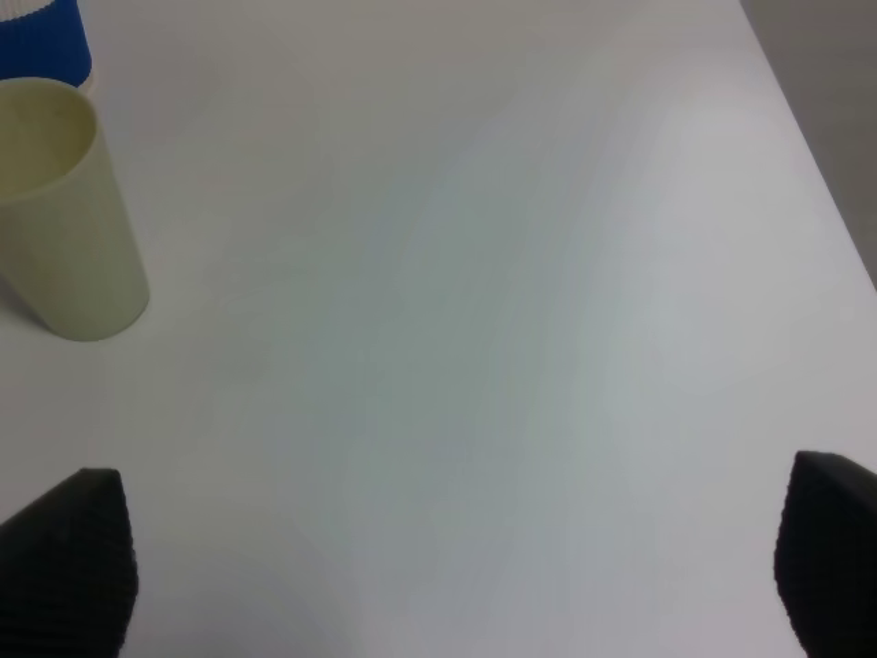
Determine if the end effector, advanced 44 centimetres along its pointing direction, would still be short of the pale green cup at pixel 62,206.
no
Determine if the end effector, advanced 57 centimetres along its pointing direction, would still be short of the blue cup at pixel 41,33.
no
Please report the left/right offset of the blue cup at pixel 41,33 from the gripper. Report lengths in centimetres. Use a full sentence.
Centering the tool tip on the blue cup at pixel 41,33 calls for a sideways translation of 20.8 centimetres to the left.
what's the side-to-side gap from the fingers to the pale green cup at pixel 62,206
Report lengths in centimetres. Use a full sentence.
In the left-right direction, the pale green cup at pixel 62,206 is displaced from the claw by 14.7 centimetres to the left.
